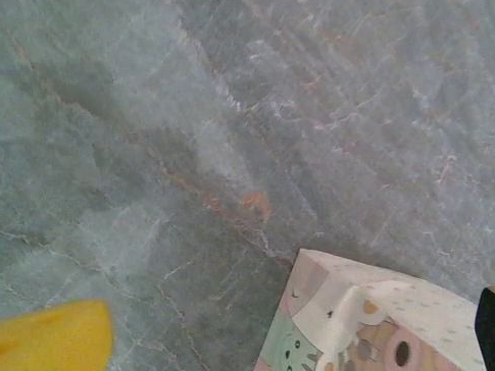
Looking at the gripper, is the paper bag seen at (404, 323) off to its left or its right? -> That's right.
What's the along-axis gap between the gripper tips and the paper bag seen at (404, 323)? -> That'd be 4.2 centimeters.
